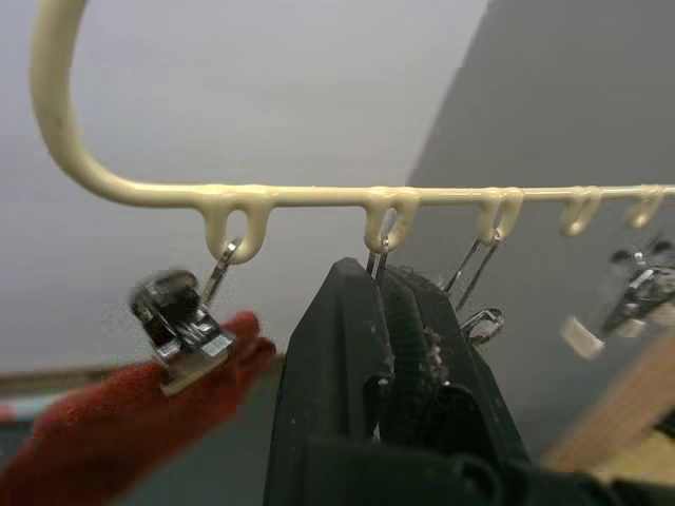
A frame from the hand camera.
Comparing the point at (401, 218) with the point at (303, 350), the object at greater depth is the point at (401, 218).
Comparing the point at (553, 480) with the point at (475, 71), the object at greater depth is the point at (475, 71).
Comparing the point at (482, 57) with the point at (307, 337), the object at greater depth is the point at (482, 57).
